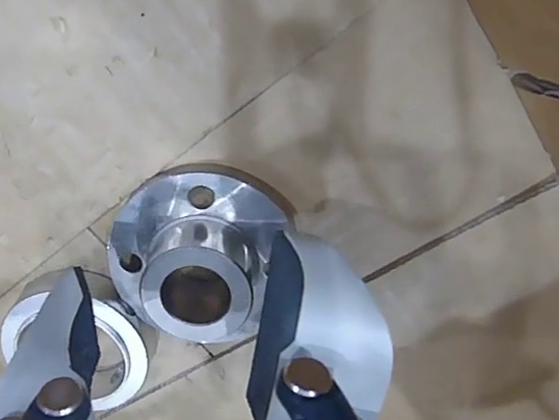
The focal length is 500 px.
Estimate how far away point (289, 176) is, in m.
0.134
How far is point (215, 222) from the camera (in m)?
0.135
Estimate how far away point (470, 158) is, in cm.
12.7
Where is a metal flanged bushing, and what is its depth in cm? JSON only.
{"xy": [190, 242], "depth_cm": 13.0}
